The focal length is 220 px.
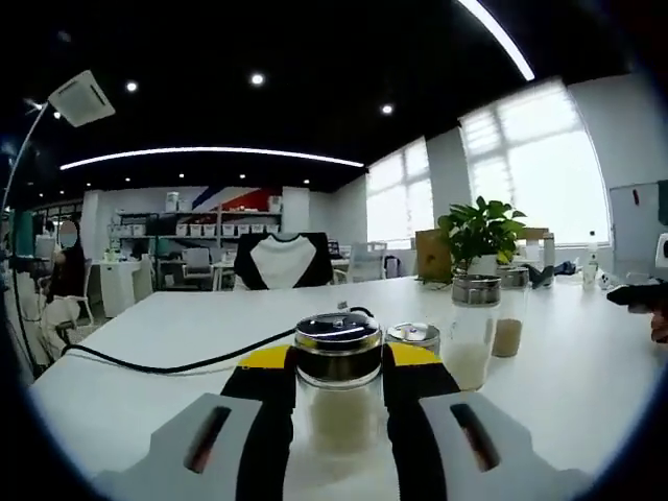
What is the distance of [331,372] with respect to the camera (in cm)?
9.0

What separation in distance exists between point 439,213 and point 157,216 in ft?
13.56

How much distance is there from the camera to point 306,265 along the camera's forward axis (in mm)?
1011

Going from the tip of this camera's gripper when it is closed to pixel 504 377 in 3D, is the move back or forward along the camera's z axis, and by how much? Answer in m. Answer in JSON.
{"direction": "forward", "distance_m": 0.048}

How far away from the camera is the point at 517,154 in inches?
65.13

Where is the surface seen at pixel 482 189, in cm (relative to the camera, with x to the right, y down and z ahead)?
(167.9, -70.6, 214.5)

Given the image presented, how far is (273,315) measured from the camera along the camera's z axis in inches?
19.54

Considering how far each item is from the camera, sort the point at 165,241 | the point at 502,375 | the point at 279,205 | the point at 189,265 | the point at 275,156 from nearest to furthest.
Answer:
1. the point at 502,375
2. the point at 165,241
3. the point at 189,265
4. the point at 275,156
5. the point at 279,205

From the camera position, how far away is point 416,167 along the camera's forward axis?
3.12m

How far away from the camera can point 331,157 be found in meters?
3.71

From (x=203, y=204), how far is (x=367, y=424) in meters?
5.38

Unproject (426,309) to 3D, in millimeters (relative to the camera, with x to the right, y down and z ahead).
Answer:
(222, 157, 526)

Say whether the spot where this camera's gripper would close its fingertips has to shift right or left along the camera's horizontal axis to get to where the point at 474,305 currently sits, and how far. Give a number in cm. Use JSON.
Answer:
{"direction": "right", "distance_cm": 12.7}

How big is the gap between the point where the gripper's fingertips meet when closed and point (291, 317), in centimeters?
39.4

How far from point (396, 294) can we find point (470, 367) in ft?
1.93

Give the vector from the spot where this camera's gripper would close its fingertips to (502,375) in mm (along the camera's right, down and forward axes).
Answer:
(198, 102, 54)

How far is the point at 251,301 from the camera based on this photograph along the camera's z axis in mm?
646

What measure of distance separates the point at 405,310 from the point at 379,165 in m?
3.93

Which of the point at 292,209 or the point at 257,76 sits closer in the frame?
the point at 257,76

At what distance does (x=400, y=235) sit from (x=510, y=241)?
284.9 centimetres

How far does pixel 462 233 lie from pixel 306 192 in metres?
4.90

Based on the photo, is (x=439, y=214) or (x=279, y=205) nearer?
(x=439, y=214)

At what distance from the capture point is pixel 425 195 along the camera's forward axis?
3002mm

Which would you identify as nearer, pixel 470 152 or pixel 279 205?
pixel 470 152

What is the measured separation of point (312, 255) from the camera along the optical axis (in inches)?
40.68

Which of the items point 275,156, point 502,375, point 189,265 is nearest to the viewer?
point 502,375

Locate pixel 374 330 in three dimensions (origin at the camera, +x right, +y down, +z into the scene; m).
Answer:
(0.016, 0.040, 0.101)
